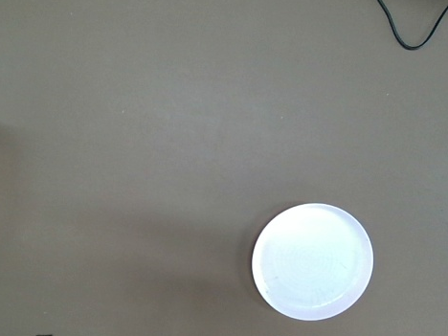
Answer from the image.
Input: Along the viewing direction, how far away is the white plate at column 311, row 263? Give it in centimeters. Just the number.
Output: 58.8
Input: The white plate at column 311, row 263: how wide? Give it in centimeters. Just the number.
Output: 18.9
